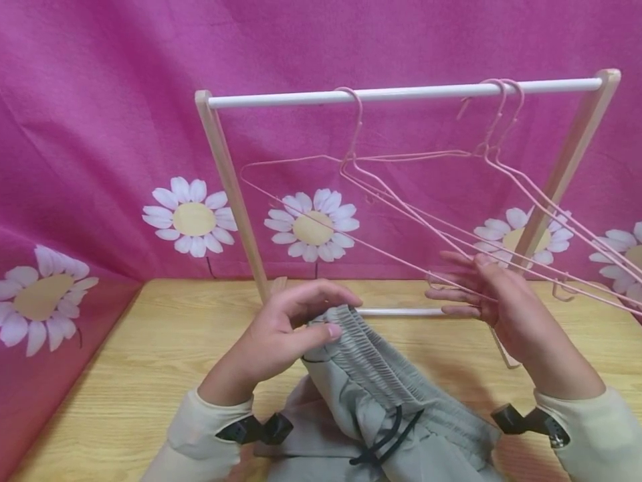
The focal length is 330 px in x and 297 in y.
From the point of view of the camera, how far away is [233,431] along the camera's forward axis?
0.331 metres

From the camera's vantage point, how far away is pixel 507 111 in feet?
1.191

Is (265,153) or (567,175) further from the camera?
(265,153)

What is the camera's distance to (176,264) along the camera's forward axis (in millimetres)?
717

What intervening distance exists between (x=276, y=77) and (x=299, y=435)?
55.8cm

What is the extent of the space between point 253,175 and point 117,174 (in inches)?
8.59

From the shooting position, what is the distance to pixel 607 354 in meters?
0.576

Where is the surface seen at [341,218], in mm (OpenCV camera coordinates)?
(39, -48, 649)

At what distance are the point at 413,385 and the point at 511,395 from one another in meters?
0.190

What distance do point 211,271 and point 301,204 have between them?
272mm

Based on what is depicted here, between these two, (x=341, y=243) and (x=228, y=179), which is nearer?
(x=228, y=179)

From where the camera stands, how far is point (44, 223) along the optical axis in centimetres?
44.9

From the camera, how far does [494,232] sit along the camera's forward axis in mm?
625

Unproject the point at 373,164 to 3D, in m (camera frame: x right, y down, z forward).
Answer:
(0.090, -0.145, 0.577)

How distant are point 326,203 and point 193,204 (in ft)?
0.814

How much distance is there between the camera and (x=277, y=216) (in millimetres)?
641

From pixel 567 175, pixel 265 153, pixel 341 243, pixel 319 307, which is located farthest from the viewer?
pixel 341 243

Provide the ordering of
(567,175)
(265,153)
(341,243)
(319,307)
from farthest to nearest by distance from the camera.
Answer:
(341,243), (265,153), (567,175), (319,307)

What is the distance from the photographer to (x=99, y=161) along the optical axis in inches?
20.38

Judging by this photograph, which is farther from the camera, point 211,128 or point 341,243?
point 341,243

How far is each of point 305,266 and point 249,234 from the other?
0.239 m

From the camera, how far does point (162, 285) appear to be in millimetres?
741

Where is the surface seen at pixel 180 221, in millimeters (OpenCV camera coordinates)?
(-265, -41, 625)
